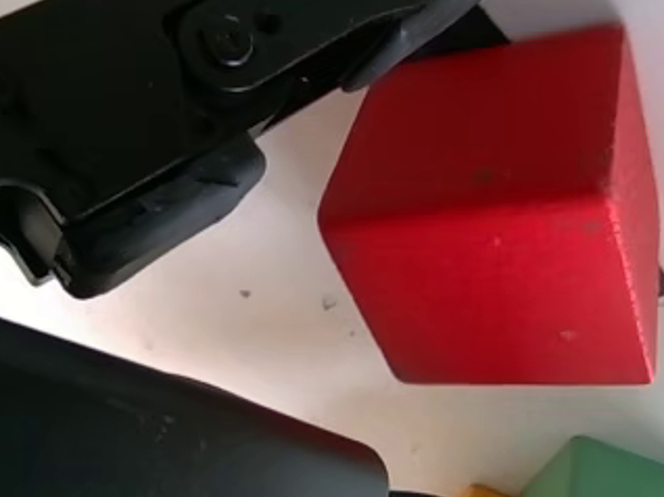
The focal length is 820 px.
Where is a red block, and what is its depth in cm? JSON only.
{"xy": [491, 218], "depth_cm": 11.8}
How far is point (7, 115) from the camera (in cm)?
7.9
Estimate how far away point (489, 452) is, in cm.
24.4
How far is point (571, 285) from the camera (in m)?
0.123
